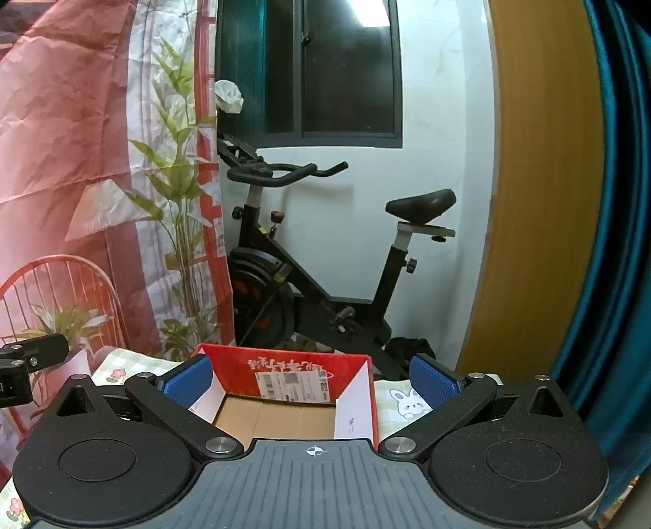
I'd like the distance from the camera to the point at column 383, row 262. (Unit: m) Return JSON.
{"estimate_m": 1.34}
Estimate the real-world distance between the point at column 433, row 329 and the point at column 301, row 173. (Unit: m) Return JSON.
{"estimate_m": 1.00}
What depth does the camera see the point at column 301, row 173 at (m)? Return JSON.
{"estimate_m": 0.83}
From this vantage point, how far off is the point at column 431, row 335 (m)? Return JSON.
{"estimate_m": 1.40}
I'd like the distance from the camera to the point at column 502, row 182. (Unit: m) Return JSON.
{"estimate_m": 0.55}
